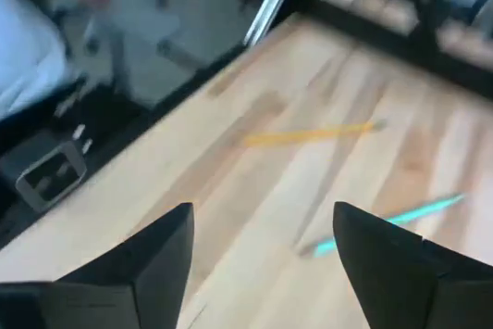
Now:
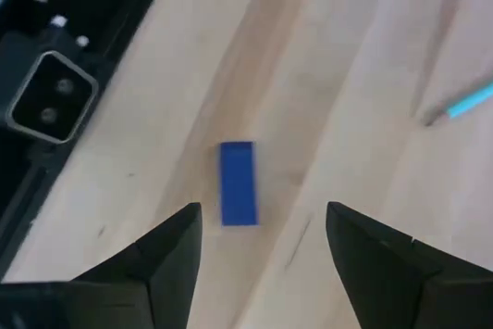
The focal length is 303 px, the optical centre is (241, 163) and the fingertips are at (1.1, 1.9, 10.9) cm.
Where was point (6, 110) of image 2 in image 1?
[20, 173]
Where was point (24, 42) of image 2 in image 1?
[51, 139]
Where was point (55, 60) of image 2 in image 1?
[63, 156]
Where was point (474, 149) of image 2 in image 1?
[330, 280]
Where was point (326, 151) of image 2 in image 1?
[230, 259]
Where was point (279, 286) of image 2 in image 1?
out of view
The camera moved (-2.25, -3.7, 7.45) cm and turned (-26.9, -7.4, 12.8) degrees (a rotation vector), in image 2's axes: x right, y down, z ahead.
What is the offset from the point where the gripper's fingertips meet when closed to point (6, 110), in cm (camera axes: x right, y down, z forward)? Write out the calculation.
In image 1: (20, 173)
Lens distortion: small
With the camera's turn undone = (20, 173) rotated by (26.9, 7.4, -12.8) degrees = (56, 75)
Parallax in x = 56 - 6 = 50 px
Pixels from centre = 56 - 241 = -185 px
Depth = (focal length * move right - pixels from centre * move ahead) / parallax = (303 * (-2.25) - (-185) * 7.45) / 50 = (-681.75 - (-1378.25)) / 50 = 696.5 / 50 = 13.9 cm
Right of the camera = (x - centre x) * depth / focal length = (6 - 241) * 13.9 / 303 = -10.8 cm
Down from the camera = (y - centre y) * depth / focal length = (110 - 163) * 13.9 / 303 = -2.4 cm
From the fingertips = (right, down, depth) - fingertips = (-10.8, -2.4, 13.9) - (1.1, 1.9, 10.9) = (-11.9, -4.3, 3.0) cm
Between the fingers? no
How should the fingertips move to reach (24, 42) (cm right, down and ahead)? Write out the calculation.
In image 1: (51, 139)
Lens distortion: small
With the camera's turn undone = (51, 139) rotated by (26.9, 7.4, -12.8) degrees = (66, 32)
Parallax in x = 66 - 24 = 42 px
Pixels from centre = 66 - 241 = -175 px
Depth = (focal length * move right - pixels from centre * move ahead) / parallax = (303 * (-2.25) - (-175) * 7.45) / 42 = (-681.75 - (-1303.75)) / 42 = 622 / 42 = 14.8 cm
Right of the camera ~ -10.8 cm
Down from the camera ~ -6.0 cm
From the fingertips = (right, down, depth) - fingertips = (-10.8, -6.0, 14.8) - (1.1, 1.9, 10.9) = (-11.9, -7.9, 3.9) cm
Between the fingers? no
